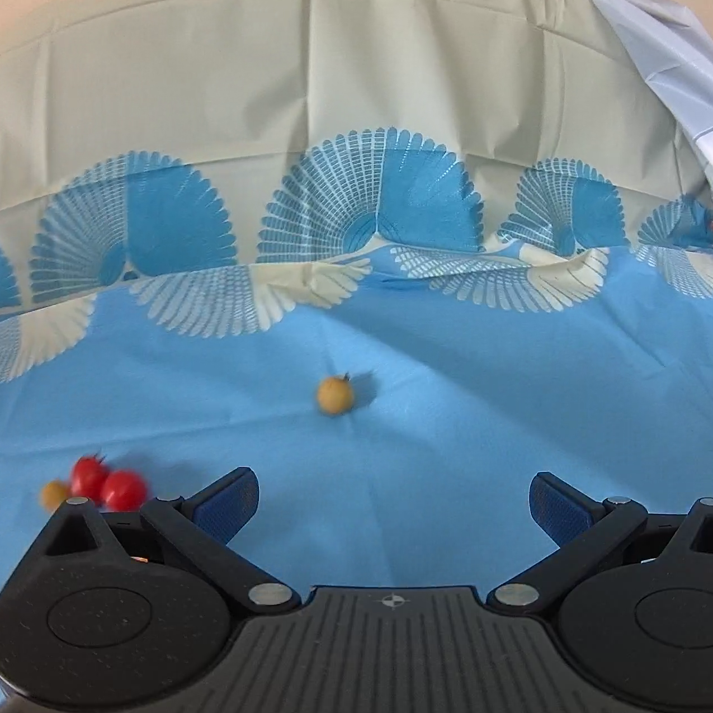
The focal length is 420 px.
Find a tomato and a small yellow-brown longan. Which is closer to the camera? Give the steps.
Tomato: at (90, 473), depth ~ 21.5 cm
Small yellow-brown longan: at (335, 397), depth ~ 28.6 cm
Compare the depths: 21.5 < 28.6
Closer: tomato
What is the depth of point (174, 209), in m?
0.395
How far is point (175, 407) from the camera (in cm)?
29.1
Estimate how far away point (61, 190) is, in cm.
33.0
